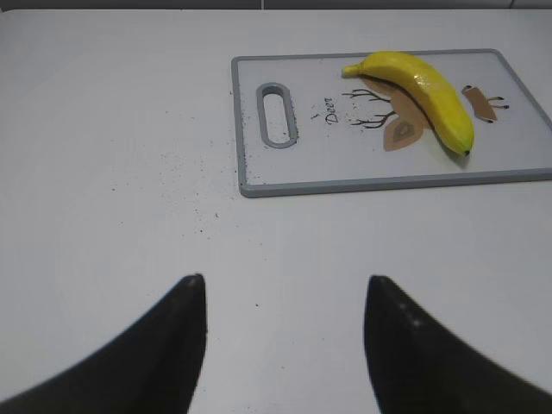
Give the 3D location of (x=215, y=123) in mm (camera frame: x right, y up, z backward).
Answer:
(-72, 81, -483)

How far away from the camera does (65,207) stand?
1.346 feet

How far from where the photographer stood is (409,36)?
0.589m

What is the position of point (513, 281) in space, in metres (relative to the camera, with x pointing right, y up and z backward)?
(0.199, -0.074, -0.362)

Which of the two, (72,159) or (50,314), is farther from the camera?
(72,159)

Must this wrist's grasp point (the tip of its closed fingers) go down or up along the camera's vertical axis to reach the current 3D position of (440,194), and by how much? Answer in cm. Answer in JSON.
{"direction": "up", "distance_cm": 3.3}

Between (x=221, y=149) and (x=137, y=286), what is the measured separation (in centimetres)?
17.0

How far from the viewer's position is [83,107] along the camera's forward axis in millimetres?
500

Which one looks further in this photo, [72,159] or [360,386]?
[72,159]

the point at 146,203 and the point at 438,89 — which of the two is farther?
the point at 438,89

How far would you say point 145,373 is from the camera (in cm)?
7.2

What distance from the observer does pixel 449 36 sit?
58.9 cm

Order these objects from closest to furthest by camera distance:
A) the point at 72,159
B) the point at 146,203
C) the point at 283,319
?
the point at 283,319 → the point at 146,203 → the point at 72,159

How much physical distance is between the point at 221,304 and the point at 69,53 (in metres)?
0.421

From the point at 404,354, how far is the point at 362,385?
0.248m

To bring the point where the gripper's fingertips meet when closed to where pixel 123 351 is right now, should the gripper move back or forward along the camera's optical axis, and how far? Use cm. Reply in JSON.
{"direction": "back", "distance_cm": 4.1}

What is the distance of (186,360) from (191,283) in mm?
19

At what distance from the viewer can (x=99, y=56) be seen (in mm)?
562

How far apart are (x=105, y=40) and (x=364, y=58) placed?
1.152 ft

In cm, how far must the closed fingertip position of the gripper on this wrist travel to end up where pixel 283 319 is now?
23.2

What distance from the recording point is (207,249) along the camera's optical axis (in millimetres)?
382

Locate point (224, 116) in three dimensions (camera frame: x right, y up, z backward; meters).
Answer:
(-0.062, 0.090, -0.490)

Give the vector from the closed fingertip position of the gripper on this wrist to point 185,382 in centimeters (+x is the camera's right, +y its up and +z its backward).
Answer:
(-2.4, -1.1, 2.1)

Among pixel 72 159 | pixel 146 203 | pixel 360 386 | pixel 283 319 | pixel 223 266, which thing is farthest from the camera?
pixel 72 159

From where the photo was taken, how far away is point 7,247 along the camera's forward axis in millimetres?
382

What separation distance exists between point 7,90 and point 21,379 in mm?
363

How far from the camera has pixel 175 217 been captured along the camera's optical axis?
40.3cm
